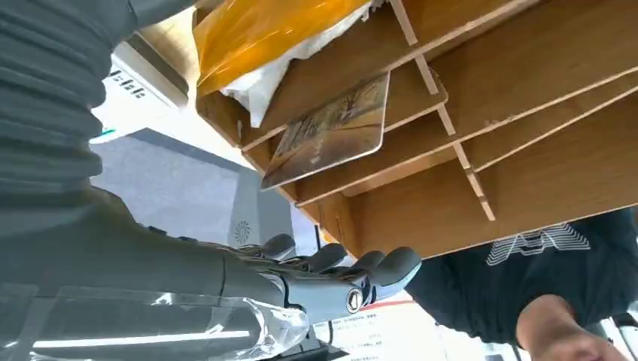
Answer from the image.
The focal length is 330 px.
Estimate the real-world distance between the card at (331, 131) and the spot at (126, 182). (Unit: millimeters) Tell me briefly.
Approximately 2019 mm.

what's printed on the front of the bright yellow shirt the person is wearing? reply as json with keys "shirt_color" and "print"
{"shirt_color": "dark, not bright yellow", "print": "a pattern of light lines"}

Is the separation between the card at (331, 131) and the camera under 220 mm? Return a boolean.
True

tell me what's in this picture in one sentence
a grey robot hand is next to a brown wooden box split into compartments, with a picture card and an orange package in it and a person in a dark shirt nearby.

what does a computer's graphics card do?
it handles the work of drawing images and video for the screen.

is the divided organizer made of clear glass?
no, it looks like brown wood

